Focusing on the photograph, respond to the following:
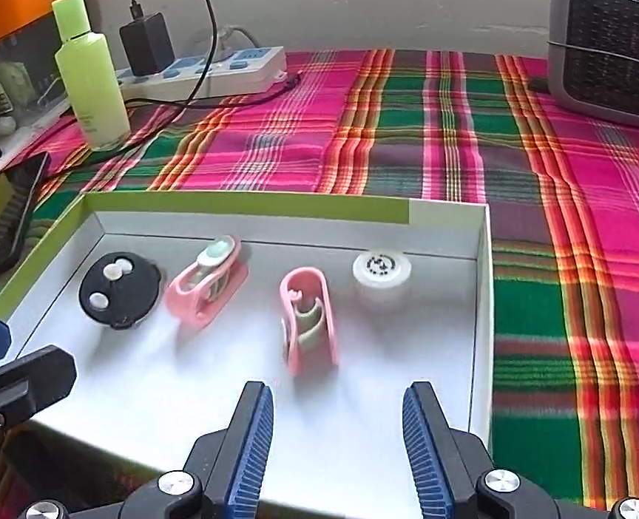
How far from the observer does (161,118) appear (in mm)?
419

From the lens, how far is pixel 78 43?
327 millimetres

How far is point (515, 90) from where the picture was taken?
378 mm

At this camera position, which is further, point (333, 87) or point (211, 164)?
point (333, 87)

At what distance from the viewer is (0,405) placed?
0.336 ft

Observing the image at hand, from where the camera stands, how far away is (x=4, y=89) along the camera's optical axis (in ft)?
1.60

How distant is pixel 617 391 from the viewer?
0.16 metres

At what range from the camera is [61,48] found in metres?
0.33

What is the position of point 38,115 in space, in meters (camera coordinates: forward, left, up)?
(0.534, 0.399, 0.208)

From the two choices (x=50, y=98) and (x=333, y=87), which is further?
(x=50, y=98)

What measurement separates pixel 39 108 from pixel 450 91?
1.784 feet

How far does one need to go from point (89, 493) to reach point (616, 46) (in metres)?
0.43

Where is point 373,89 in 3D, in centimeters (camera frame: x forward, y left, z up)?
(39.8, -4.8, 15.7)

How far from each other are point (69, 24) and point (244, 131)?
192 mm

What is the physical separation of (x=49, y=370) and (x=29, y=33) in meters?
0.57

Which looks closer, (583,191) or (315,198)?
(315,198)

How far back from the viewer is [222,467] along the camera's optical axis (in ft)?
0.27

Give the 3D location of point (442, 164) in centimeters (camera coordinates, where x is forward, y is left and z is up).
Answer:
(28.7, -8.0, 6.3)

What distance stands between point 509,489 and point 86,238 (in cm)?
27.7

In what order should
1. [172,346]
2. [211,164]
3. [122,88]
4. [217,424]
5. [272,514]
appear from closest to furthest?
[272,514] → [217,424] → [172,346] → [211,164] → [122,88]

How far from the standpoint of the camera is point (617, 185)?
26.0 centimetres

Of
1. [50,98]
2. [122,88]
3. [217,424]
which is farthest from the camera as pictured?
[50,98]

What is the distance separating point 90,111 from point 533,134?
0.38 meters
